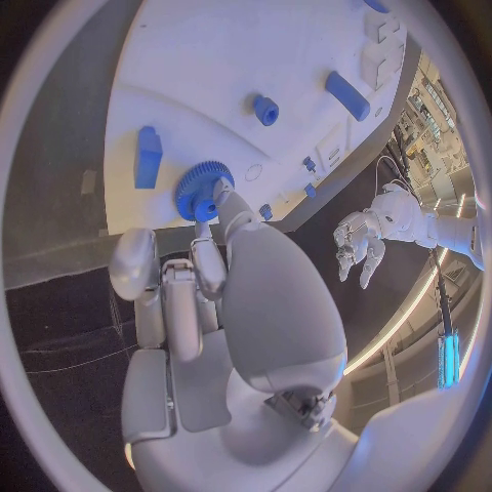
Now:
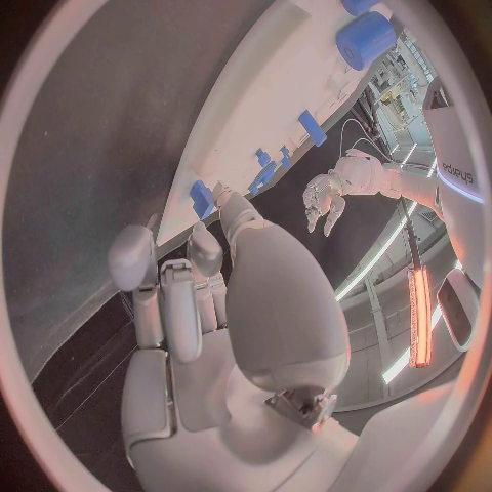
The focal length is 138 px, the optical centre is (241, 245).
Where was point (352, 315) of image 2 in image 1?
[365, 386]
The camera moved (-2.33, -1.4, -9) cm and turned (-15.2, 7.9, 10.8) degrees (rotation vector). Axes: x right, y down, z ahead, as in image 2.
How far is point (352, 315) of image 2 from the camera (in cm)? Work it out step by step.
In image 1: (365, 386)
Lens distortion: too large to triangulate
Depth by eye ≈ 210.6 cm
